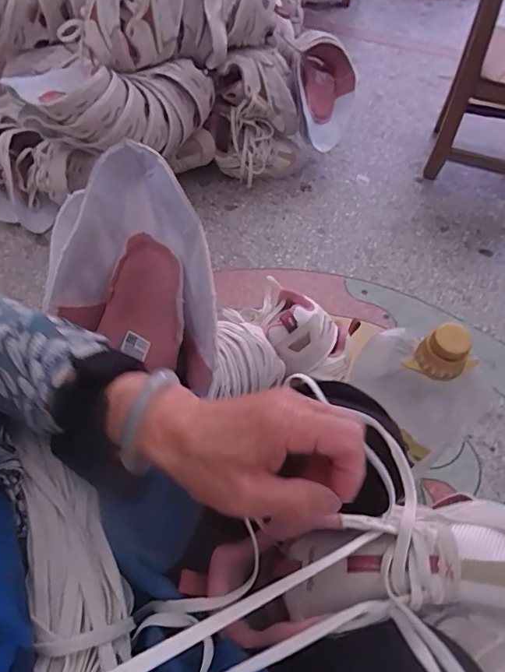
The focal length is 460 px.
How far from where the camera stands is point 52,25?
1.029m

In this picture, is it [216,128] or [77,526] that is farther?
[216,128]

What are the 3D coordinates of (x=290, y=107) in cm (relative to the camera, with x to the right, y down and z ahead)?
(8.4, -50.2, 107.6)

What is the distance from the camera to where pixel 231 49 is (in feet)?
3.242

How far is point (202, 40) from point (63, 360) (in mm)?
879

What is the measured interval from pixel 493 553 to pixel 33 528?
29.9cm

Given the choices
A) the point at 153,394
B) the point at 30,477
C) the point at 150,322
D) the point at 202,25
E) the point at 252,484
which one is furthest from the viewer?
the point at 202,25

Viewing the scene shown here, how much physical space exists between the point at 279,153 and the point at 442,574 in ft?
3.377

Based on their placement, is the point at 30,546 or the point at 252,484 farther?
the point at 30,546

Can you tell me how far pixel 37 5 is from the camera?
3.251 feet

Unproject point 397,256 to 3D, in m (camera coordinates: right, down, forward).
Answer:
(0.317, -0.170, 1.031)

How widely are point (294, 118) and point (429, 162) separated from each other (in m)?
0.375

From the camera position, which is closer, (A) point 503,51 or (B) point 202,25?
(B) point 202,25

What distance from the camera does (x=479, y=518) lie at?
308mm

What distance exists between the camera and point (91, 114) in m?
0.859

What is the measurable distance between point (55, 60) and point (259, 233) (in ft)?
1.845

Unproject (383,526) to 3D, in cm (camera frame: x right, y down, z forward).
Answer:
(8.9, 13.0, 30.4)

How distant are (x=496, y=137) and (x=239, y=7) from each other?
30.06 inches

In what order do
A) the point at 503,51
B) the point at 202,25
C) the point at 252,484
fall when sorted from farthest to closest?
the point at 503,51
the point at 202,25
the point at 252,484

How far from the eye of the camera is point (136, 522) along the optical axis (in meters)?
0.325

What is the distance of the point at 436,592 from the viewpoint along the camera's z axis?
0.932ft

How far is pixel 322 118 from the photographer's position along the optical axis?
114.9 centimetres

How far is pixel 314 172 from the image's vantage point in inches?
46.62
